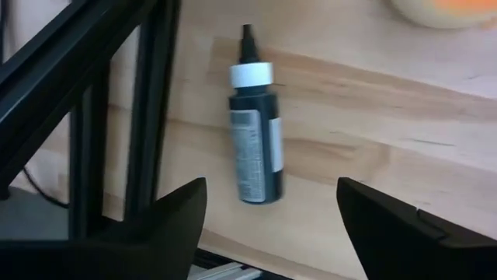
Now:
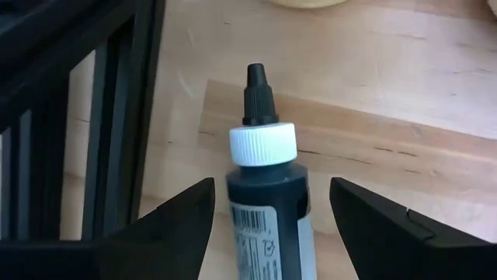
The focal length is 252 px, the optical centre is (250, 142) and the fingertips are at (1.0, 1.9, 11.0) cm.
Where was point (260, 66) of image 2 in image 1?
[251, 25]
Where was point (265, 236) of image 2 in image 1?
[251, 128]
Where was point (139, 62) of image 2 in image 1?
[168, 24]
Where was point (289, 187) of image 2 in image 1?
[266, 99]
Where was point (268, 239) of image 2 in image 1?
[253, 129]
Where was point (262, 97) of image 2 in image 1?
[251, 45]
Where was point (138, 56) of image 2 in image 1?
[168, 20]
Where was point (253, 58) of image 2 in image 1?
[245, 20]
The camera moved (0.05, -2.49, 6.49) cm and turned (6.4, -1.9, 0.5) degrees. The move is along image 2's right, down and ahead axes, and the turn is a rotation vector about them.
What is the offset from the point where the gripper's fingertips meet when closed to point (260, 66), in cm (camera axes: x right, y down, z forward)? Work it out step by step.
Same point in image 1: (251, 25)
Lens distortion: small
With the camera's turn undone = (251, 25) rotated by (-6.4, 1.9, -0.5) degrees = (258, 58)
Disparity in y = 58 - 66 = -8 px, too small to triangulate
Depth by eye: about 9.6 cm
Right of the camera = (x - centre x) * depth / focal length = (260 - 250) * 9.6 / 252 = 0.4 cm
Down from the camera = (y - centre y) * depth / focal length = (66 - 142) * 9.6 / 252 = -2.9 cm
Offset = (right, down, depth) - fingertips = (0.4, -2.9, 9.6) - (1.0, 1.9, 11.0) = (-0.6, -4.8, -1.4) cm
Between the fingers? no
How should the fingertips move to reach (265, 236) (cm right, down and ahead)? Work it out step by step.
Same point in image 1: (251, 128)
Lens distortion: small
With the camera's turn undone = (251, 128) rotated by (-6.4, 1.9, -0.5) degrees = (259, 156)
Disparity in y = 156 - 236 = -80 px
Pixels from centre = 156 - 142 = 14 px
Depth = (focal length * move down - pixels from centre * move ahead) / disparity = (252 * (-2.49) - 14 * 6.49) / (-80) = (-627.48 - 90.86) / (-80) = -718.34 / (-80) = 9.0 cm
Right of the camera = (x - centre x) * depth / focal length = (265 - 250) * 9.0 / 252 = 0.5 cm
Down from the camera = (y - centre y) * depth / focal length = (236 - 142) * 9.0 / 252 = 3.4 cm
Offset = (right, down, depth) - fingertips = (0.5, 3.4, 9.0) - (1.0, 1.9, 11.0) = (-0.5, 1.5, -2.0) cm
Between the fingers? yes
